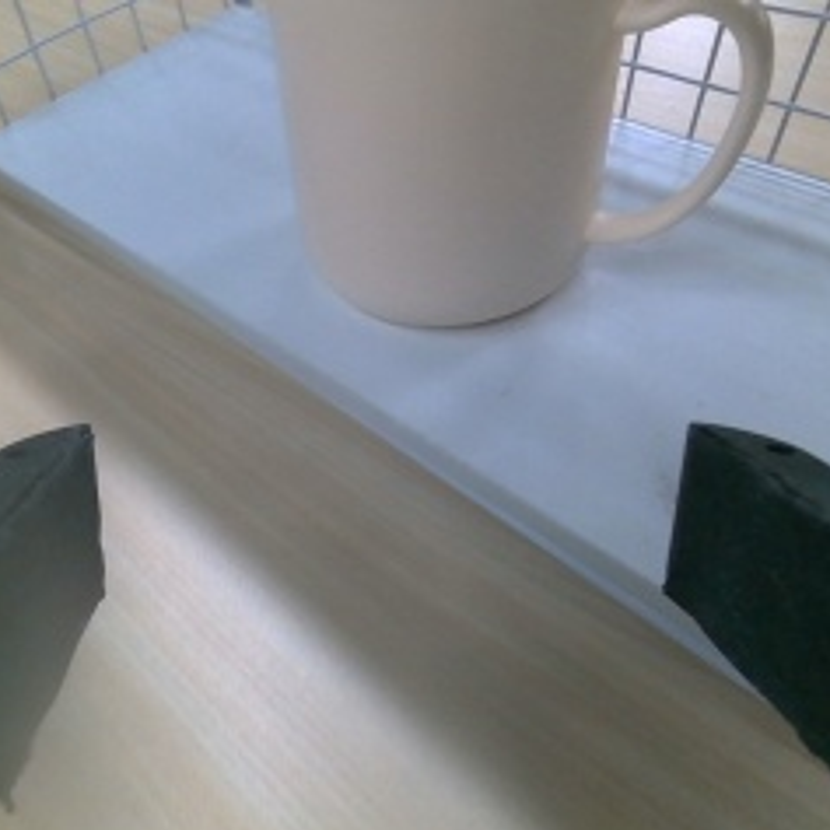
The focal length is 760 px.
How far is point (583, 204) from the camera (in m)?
0.195
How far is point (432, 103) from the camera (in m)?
0.162
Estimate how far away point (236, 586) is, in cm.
18.6
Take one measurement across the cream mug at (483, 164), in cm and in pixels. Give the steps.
True span ≈ 11.3 cm
Edges: (292, 164), (733, 164)
Span in the image = 733 - 292 = 441 px
